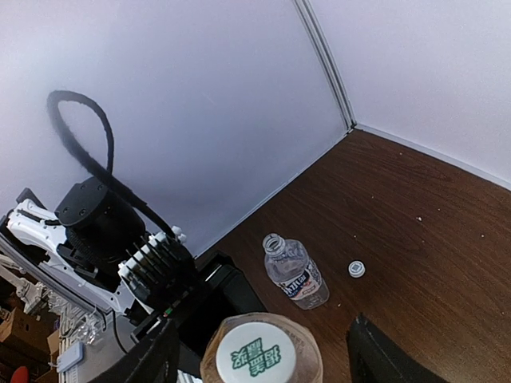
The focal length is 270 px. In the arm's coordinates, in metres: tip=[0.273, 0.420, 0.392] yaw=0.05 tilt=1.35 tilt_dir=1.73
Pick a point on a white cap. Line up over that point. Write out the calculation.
White cap: pixel (256, 353)
Going straight down, the gripper lands at: (263, 334)
Offset right in the image ≈ 0.000 m
Offset up in the image ≈ -0.010 m
Image right, in the arm's axes = (cos(yaw), sin(yaw)) = (cos(0.05), sin(0.05)) = (0.999, 0.050)
Image up, in the arm's axes = (-sin(yaw), cos(yaw)) = (-0.050, 0.999)
Move = offset right * image right + offset up * image up = 0.000 * (0.999, 0.050) + (-0.010) * (-0.050, 0.999) = (0.001, -0.010) m
New position = tip + move = (0.273, 0.420) + (0.001, -0.010) = (0.274, 0.410) m
Distance to move = sqrt(0.001^2 + (-0.010)^2) = 0.010 m
Lined up before moving (within 0.02 m)? 0.010 < 0.02, so yes
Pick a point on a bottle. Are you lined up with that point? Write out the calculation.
Bottle: pixel (291, 269)
Going straight down, the gripper lands at: (263, 334)
Offset right in the image ≈ -0.061 m (as if seen from straight overhead; perspective puts the point's pixel right of the landing spot)
Offset up in the image ≈ 0.190 m
Image right, in the arm's axes = (cos(yaw), sin(yaw)) = (cos(0.05), sin(0.05)) = (0.999, 0.050)
Image up, in the arm's axes = (-sin(yaw), cos(yaw)) = (-0.050, 0.999)
Move = offset right * image right + offset up * image up = -0.061 * (0.999, 0.050) + 0.190 * (-0.050, 0.999) = (-0.070, 0.187) m
New position = tip + move = (0.273, 0.420) + (-0.070, 0.187) = (0.203, 0.607) m
Distance to move = sqrt((-0.070)^2 + 0.187^2) = 0.200 m
Lined up (within 0.02 m)? 0.200 >= 0.02, so no
